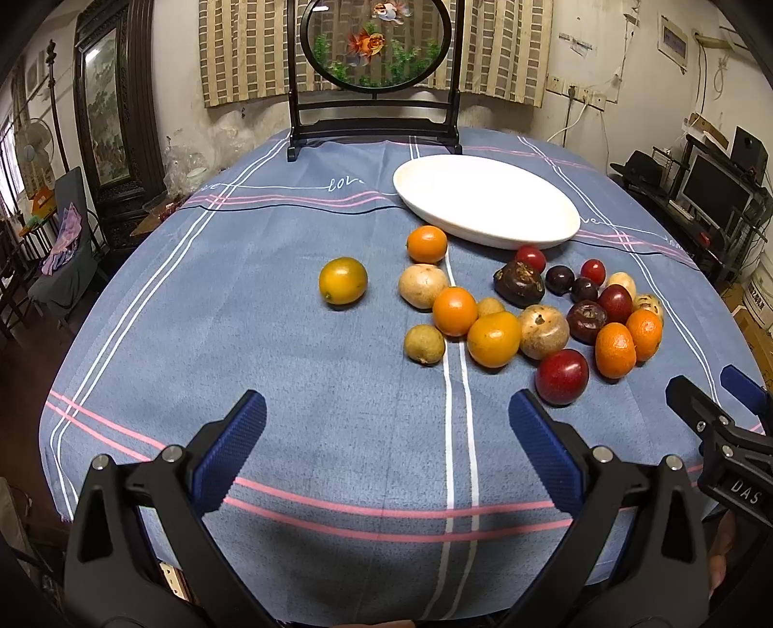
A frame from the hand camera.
From this view, does the dull yellow-green round fruit seen at (425, 343) appear narrower than 0.054 meters? Answer in JSON.
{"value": true}
To land on the dull yellow-green round fruit seen at (425, 343), should the white plate seen at (484, 201) move up or down on screen? Answer in JSON.
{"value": "down"}
would the white plate seen at (484, 201) travel farther from the camera or closer to it on its way to the dull yellow-green round fruit seen at (425, 343)? Answer in JSON.
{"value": "closer"}
